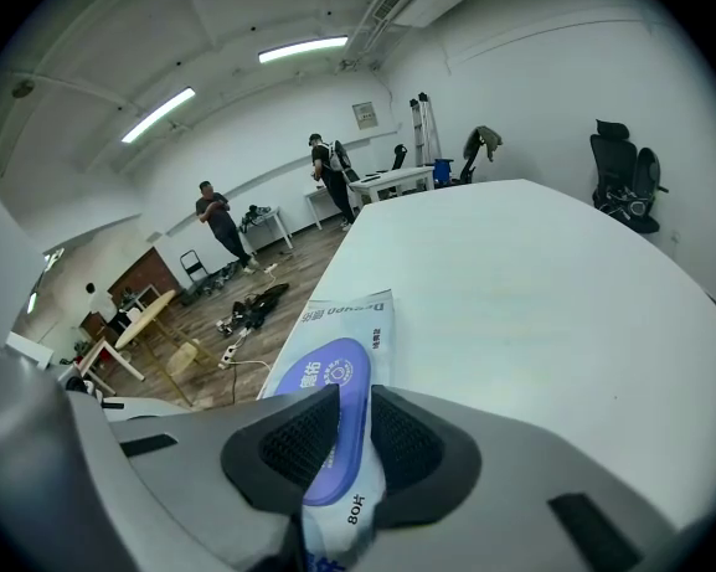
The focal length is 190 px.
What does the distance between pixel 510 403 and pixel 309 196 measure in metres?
3.854

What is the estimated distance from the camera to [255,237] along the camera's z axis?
139.25 inches

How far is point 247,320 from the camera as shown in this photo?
1.694 m

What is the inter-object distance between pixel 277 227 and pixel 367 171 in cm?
228.5

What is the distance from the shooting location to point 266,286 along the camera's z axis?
2.272 meters

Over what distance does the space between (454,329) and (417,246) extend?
7.29 inches

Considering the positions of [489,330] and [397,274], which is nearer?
[489,330]

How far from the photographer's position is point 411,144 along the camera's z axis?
10.735 ft

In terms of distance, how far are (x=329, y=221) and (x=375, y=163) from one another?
64.96 inches

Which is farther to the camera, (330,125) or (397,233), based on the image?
(330,125)

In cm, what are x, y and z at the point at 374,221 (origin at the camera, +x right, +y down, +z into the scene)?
(4.3, -17.2, 48.2)

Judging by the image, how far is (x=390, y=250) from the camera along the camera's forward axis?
1.066 ft

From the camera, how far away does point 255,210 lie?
2.820m

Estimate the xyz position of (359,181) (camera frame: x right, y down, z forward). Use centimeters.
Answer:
(1.6, -103.8, 172.6)

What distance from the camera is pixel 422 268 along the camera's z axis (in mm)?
254

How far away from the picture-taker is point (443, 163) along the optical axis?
74.24 inches

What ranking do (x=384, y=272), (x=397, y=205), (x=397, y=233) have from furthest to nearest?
(x=397, y=205) → (x=397, y=233) → (x=384, y=272)

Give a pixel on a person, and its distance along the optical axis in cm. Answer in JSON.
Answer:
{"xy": [217, 221], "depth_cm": 231.2}

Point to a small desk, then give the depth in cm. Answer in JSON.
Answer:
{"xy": [390, 184], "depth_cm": 136.0}
